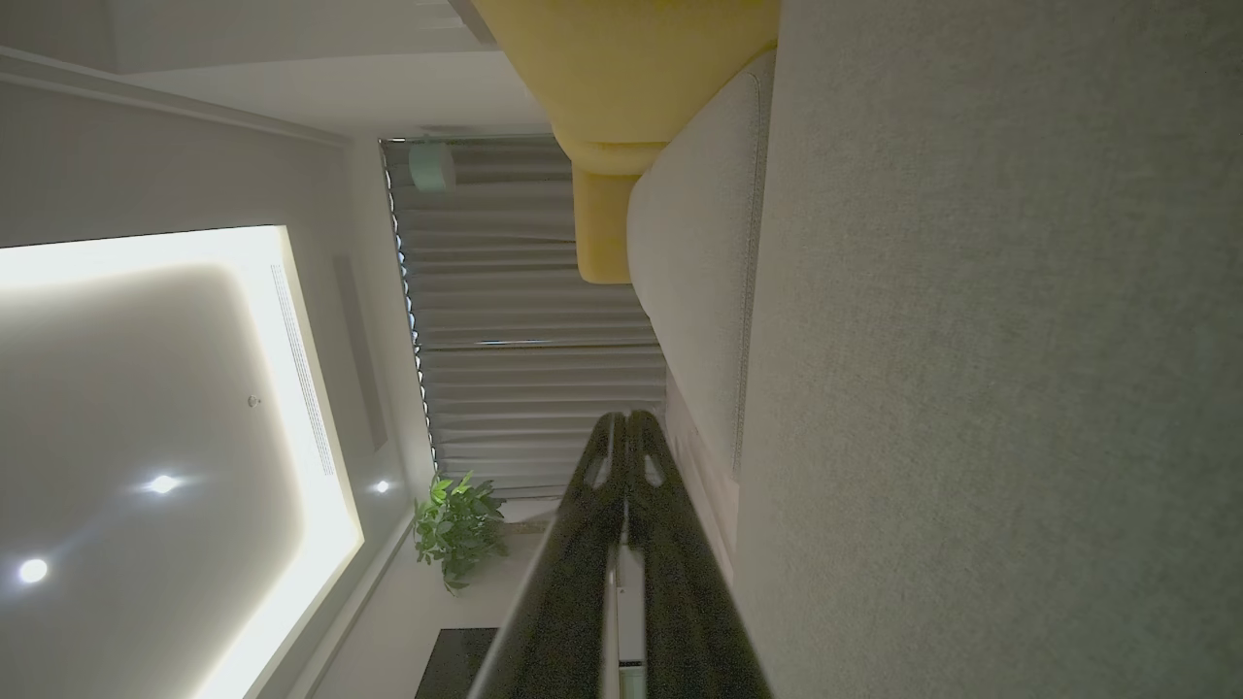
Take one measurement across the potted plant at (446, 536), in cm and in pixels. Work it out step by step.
Actual size ≈ 76.4 cm
Opposite edges: (419, 558), (497, 497)
Apparent size = √((497 − 419)² + (558 − 497)²) = 99 px
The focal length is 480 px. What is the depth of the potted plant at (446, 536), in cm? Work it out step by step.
Distance from the camera = focal length × actual size ÷ apparent size = 480 × 76.4 ÷ 99 = 370.4 cm
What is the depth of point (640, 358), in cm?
393.6
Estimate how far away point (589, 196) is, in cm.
266.9
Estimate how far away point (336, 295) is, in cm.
328.1
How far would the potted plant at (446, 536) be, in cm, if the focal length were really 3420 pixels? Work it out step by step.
Distance from the camera = focal length × actual size ÷ apparent size = 3420 × 76.4 ÷ 99 = 2639.3 cm
